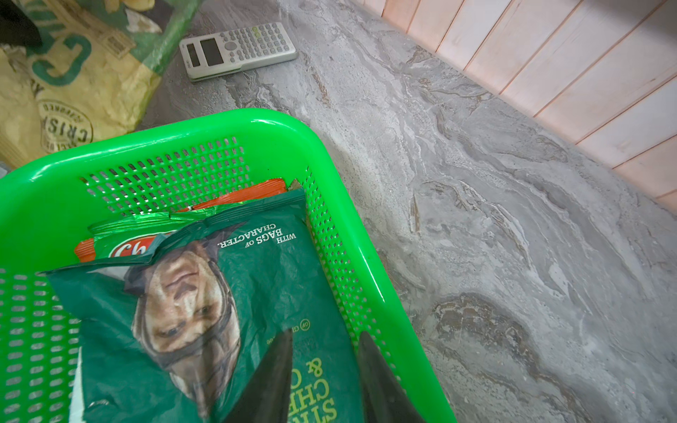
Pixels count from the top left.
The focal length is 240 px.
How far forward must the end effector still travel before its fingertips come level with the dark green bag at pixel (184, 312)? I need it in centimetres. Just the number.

5.8

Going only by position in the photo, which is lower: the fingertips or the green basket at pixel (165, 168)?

the fingertips

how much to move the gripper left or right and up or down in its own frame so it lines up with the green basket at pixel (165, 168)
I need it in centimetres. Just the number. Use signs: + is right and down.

[-14.4, -2.3]

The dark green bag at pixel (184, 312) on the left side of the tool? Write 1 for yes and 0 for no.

1

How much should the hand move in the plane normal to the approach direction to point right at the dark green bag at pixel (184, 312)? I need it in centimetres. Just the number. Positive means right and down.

[-10.2, 5.1]

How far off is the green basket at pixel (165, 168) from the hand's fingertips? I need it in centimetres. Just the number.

20.3

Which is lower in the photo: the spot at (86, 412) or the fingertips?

the spot at (86, 412)

